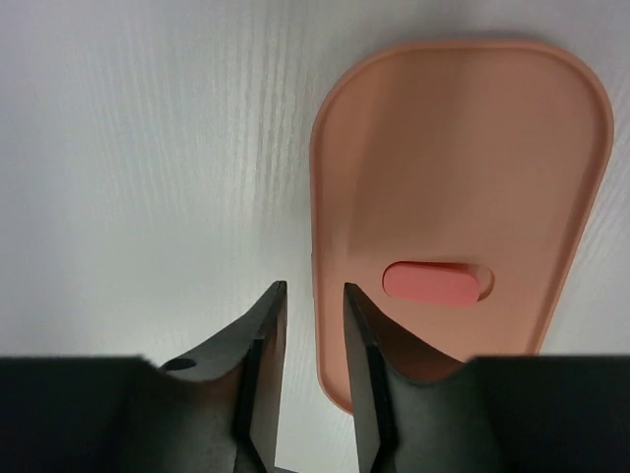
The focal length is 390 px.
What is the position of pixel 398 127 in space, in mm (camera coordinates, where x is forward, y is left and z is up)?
(146, -30, 43)

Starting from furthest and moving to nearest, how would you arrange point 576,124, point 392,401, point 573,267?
1. point 573,267
2. point 576,124
3. point 392,401

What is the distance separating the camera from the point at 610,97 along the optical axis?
12.9 centimetres

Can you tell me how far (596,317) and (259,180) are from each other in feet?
0.538

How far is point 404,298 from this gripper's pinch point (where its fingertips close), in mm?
54

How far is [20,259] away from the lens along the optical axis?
22.5 centimetres

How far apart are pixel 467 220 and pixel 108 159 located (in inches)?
6.44

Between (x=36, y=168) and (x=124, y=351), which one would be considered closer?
(x=36, y=168)

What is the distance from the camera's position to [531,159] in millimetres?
144

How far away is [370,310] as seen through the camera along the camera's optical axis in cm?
11.1

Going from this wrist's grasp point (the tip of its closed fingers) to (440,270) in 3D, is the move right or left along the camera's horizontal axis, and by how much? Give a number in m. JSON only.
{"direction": "right", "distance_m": 0.056}

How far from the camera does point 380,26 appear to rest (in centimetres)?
13.1

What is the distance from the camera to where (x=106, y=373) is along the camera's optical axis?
3.4cm

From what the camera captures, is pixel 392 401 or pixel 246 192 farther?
pixel 246 192

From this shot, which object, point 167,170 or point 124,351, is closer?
point 167,170

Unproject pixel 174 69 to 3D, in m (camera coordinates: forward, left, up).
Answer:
(0.151, 0.057, 0.068)

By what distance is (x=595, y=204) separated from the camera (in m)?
0.148

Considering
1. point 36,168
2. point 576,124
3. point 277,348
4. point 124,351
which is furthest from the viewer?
point 124,351

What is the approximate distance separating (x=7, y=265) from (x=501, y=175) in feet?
0.900

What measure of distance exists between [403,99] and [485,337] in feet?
0.405

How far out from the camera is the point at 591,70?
0.410 ft

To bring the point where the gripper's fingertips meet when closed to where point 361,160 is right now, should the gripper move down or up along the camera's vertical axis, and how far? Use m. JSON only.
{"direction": "up", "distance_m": 0.052}

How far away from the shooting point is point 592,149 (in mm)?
137

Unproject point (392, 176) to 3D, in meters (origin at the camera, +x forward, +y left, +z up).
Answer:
(0.157, -0.030, 0.026)

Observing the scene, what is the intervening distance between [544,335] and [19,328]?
1.064ft

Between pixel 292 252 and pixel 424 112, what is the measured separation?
0.283 ft

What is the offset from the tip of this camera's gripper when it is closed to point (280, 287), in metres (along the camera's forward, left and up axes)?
(-0.012, 0.012, 0.003)
